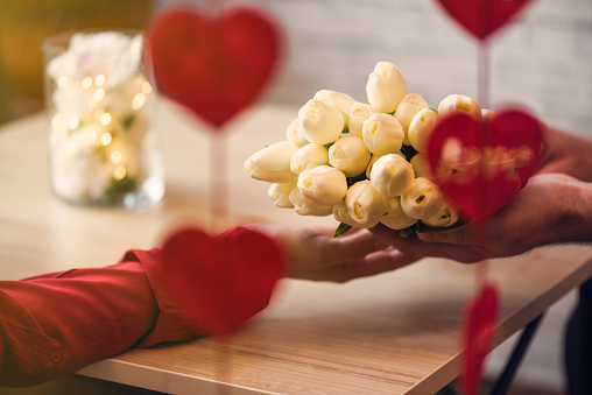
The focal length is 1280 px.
[request] How much does the white tulip flower at (272,163) measure along its longest side? Measure in meters. Answer in a sentence.
[reply] I'd put the white tulip flower at (272,163) at 0.050 m.
[request] How much is the width of the glass jar at (101,121)? Measure in meters. Tell me briefly.
[reply] Roughly 0.131 m.
[request] Edge to edge, how wide is the bouquet of white tulips at (364,157)? Measure in meters. Answer in a sentence.
[reply] I'd put it at 0.194 m.
[request] I'm curious how wide the white tulip flower at (272,163) is. Measure in meters. Tell me briefly.
[reply] Roughly 0.035 m.
[request] How long is the glass jar at (101,121) physically? Measure in meters. Tell me briefly.
[reply] About 0.220 m, I think.
[request] Judging by the image, how wide do you think the red felt heart at (213,60) is? Measure in meters. Tell me briefly.
[reply] The red felt heart at (213,60): about 0.091 m.
[request] Please compute the straight-line distance between the white tulip flower at (272,163) and the glass jar at (101,121). Measure in meters. Tell me briefly.
[reply] Somewhere around 0.478 m.
